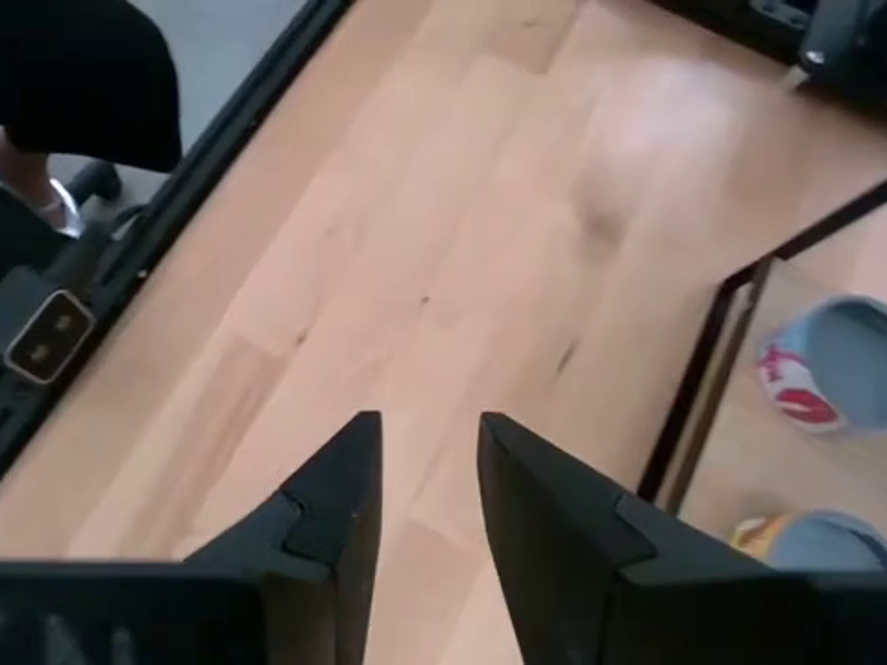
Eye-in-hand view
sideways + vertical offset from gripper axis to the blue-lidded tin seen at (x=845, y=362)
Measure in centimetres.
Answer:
The gripper should go 21.8 cm to the right and 5.8 cm down.
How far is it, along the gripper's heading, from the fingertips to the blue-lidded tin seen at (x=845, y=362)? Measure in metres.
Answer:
0.166 m more.
